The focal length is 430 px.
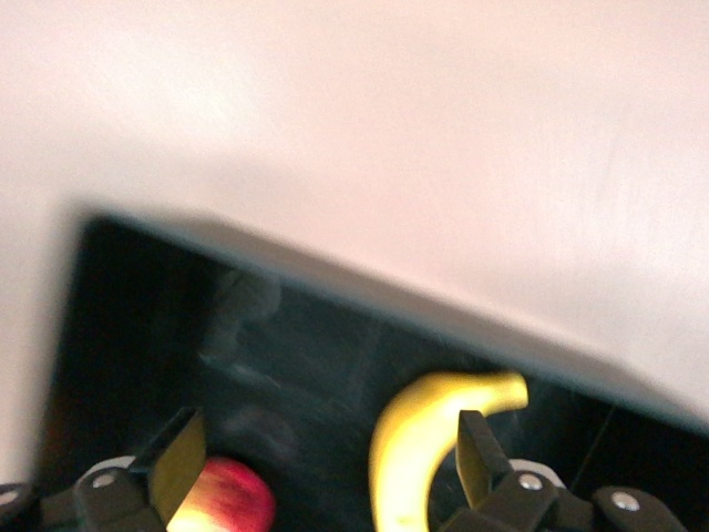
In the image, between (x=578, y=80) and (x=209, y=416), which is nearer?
(x=578, y=80)

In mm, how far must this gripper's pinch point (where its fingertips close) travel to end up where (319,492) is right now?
170

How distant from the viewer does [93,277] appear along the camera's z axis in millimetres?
228

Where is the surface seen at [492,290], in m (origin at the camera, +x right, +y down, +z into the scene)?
(0.084, 0.013, 0.269)

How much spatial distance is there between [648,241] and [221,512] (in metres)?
0.301

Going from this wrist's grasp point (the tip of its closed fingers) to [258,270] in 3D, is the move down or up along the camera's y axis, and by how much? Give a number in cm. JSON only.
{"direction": "up", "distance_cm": 6.2}

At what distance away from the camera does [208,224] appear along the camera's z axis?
0.279 meters

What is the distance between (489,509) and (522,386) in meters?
0.198

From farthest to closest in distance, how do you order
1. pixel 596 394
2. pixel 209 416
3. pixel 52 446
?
pixel 209 416 → pixel 596 394 → pixel 52 446

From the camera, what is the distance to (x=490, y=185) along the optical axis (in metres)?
0.258

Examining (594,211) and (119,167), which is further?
(119,167)

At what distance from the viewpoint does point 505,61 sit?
9.66 inches

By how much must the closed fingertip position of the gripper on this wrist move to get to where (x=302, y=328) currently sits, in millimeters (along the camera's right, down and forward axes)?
(-26, -24, 119)

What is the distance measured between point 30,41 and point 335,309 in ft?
0.841

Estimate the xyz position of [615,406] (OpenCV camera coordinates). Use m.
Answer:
(0.162, 0.085, 0.268)

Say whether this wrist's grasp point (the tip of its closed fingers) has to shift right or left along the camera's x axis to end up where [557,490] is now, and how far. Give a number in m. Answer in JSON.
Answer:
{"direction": "right", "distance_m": 0.059}

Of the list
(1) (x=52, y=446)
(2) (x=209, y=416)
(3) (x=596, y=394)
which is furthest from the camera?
(2) (x=209, y=416)

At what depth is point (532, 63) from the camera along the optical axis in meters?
0.244

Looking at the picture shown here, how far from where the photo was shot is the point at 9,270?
0.985 ft

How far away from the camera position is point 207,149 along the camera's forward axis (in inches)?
10.66

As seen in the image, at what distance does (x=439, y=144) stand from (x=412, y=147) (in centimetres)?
1.6

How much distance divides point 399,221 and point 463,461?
0.158 metres

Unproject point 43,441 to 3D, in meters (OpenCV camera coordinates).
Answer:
(-0.171, 0.093, 0.231)

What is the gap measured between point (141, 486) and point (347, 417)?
194 millimetres

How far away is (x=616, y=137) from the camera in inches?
9.71

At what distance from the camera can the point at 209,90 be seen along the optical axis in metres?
0.264

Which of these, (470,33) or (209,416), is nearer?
(470,33)
